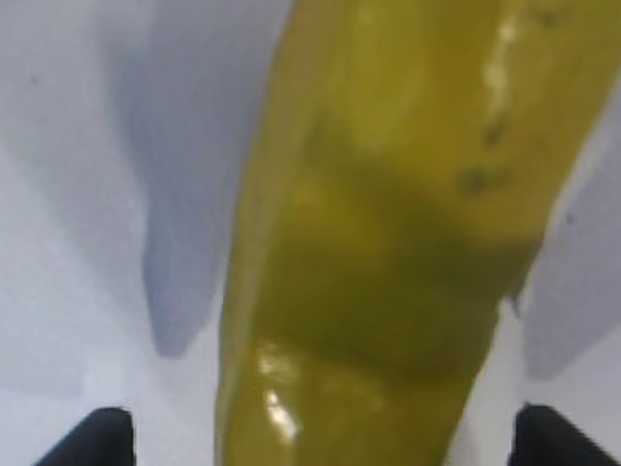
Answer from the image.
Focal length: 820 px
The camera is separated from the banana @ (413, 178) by 2.9 inches.
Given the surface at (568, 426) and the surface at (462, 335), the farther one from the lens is the surface at (568, 426).
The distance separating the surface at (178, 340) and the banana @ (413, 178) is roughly 2.6 inches.
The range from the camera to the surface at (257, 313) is 3.3 inches.
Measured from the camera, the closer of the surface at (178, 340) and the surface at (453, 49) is the surface at (453, 49).
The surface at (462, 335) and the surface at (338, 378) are 0.5 inches apart.
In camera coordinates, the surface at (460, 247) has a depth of 3.1 inches.
